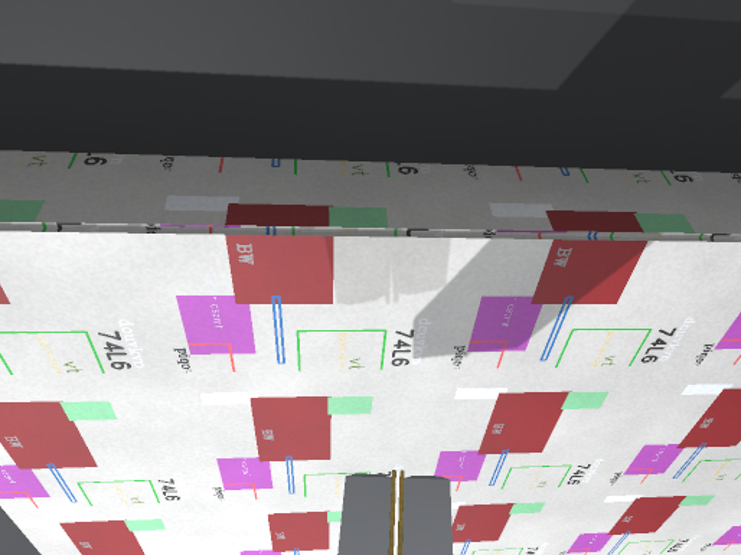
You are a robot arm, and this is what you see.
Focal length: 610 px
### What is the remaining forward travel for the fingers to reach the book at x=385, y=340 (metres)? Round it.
About 0.02 metres

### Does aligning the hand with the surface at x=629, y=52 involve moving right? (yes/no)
Yes

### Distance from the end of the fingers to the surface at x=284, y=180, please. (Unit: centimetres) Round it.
About 6 centimetres

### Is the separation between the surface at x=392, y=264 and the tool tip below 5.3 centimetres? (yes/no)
Yes

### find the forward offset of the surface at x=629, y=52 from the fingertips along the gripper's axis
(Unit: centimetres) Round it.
About 4 centimetres

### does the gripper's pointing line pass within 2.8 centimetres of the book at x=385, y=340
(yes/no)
Yes

